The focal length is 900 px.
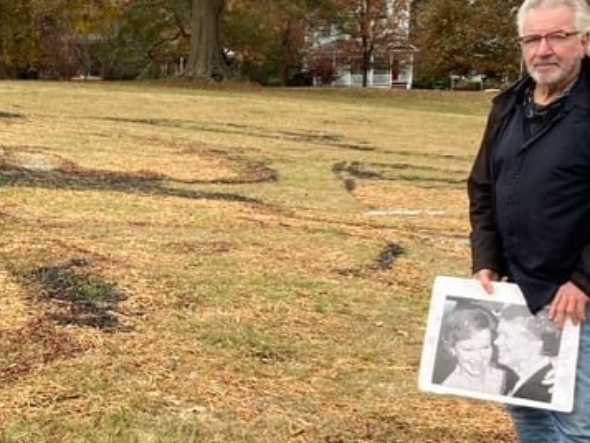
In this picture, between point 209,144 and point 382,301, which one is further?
point 209,144

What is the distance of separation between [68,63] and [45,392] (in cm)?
4537

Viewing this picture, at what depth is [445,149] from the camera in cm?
1787

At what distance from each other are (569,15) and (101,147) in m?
10.7

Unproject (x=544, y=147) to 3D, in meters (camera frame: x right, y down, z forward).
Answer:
(0.70, -0.20, 2.73)

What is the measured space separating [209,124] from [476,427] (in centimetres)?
1413

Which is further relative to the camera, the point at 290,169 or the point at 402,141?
the point at 402,141

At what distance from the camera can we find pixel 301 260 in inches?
282

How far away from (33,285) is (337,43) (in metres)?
44.1

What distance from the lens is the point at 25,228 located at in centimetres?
727

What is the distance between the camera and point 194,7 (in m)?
31.2

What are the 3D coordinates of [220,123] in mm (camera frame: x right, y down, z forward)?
(-1531, -1984, 18424)

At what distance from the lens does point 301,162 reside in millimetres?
13633

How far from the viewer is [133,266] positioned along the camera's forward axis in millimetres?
6354

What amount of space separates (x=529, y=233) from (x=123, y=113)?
16.7 m

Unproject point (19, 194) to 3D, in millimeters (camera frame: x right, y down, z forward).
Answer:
(-2749, -282, 8755)

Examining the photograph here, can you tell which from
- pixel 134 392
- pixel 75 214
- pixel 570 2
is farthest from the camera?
pixel 75 214

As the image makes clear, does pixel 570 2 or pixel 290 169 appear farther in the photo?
pixel 290 169

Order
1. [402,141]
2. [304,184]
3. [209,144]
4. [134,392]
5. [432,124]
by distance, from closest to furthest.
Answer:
[134,392], [304,184], [209,144], [402,141], [432,124]

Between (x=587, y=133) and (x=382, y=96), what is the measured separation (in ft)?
98.9

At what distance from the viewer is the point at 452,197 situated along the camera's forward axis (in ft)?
38.0

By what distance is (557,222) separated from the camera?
2.71m

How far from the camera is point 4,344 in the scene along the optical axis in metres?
4.62
